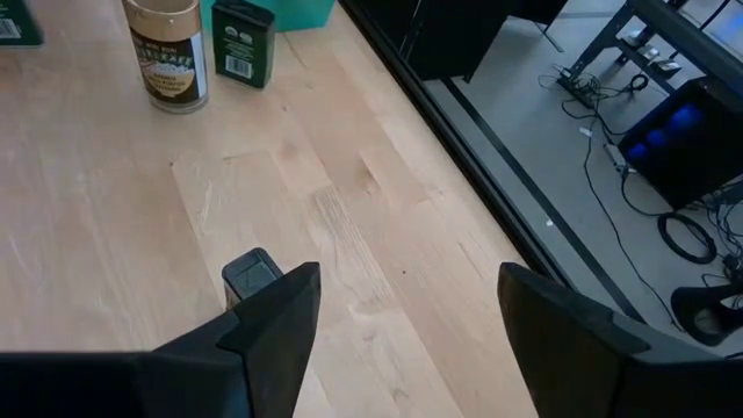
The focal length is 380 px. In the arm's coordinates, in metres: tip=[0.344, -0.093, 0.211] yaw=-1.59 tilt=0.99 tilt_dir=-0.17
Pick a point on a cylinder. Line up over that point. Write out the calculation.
Cylinder: pixel (164, 19)
Going straight down, the gripper lands at: (324, 396)
Gap right in the image ≈ -0.164 m
Gap up in the image ≈ 0.252 m
Image right, in the arm's axes = (cos(yaw), sin(yaw)) = (cos(-1.59), sin(-1.59)) = (-0.019, -1.000)
Image up, in the arm's axes = (-sin(yaw), cos(yaw)) = (1.000, -0.019)
Move = gap right · image right + gap up · image up = -0.164 · (-0.019, -1.000) + 0.252 · (1.000, -0.019) = (0.255, 0.159) m
Goal = tip + move = (0.344, -0.093) + (0.255, 0.159) = (0.599, 0.066) m
Length of the move = √(0.255² + 0.159²) = 0.301 m
Already lined up (within 0.02 m)? 0.301 ≥ 0.02, so no
